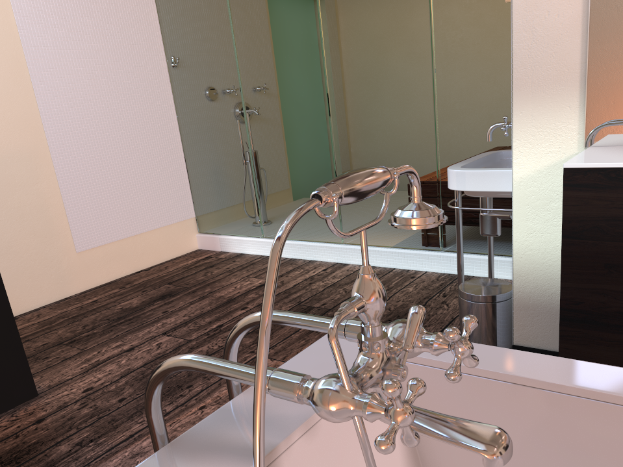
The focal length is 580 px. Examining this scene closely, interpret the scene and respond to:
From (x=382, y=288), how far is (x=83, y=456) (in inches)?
67.8

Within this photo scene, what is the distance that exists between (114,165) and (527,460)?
3.54 m

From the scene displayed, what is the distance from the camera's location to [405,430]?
550mm

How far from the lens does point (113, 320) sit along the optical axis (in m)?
3.18

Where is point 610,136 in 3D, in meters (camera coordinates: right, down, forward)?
(0.93, -0.30, 1.81)

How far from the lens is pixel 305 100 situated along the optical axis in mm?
3671

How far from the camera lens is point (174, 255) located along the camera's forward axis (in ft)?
14.4

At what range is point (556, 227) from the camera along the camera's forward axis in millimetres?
1990

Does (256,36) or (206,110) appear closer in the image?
(256,36)

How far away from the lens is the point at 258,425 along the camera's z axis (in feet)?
1.55

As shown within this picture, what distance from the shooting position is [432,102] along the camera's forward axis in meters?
3.21

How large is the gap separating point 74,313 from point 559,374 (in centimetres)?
307

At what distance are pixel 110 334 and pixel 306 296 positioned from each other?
3.52 ft

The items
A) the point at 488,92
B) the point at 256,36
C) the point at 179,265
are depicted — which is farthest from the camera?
the point at 179,265

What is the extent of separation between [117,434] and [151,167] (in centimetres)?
249

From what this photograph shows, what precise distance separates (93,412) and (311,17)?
252cm

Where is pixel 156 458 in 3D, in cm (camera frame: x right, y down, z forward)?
(-21, 30, 75)

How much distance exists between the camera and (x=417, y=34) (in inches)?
125

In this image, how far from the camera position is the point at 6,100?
332 centimetres

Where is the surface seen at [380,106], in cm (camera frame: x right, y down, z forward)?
(40, -74, 339)

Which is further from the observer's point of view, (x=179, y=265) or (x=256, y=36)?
(x=179, y=265)

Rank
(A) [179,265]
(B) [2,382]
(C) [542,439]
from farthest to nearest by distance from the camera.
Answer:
(A) [179,265], (B) [2,382], (C) [542,439]

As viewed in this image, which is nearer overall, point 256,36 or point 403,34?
point 403,34
